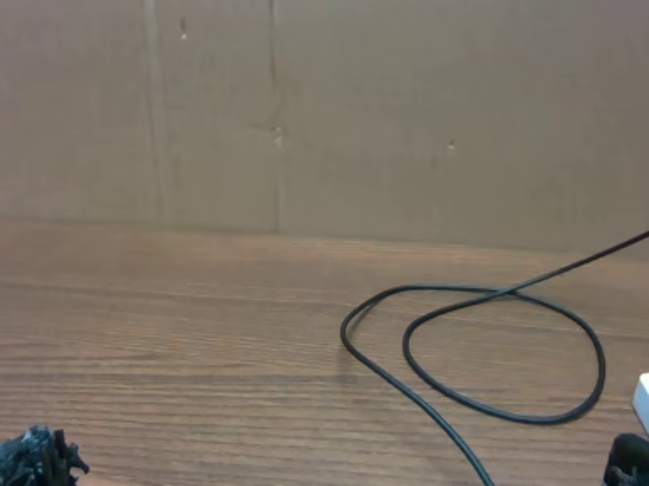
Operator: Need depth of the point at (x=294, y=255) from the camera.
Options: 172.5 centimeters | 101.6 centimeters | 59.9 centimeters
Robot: 59.9 centimeters
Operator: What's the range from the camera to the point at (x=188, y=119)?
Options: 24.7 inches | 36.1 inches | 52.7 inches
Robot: 24.7 inches
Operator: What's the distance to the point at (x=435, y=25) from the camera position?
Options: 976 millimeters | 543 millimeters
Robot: 543 millimeters
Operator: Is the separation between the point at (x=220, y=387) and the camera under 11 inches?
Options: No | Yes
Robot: No
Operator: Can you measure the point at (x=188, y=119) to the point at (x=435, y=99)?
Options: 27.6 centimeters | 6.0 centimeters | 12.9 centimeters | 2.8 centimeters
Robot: 27.6 centimeters
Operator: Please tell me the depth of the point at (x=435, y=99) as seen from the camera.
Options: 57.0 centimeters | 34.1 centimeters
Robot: 57.0 centimeters
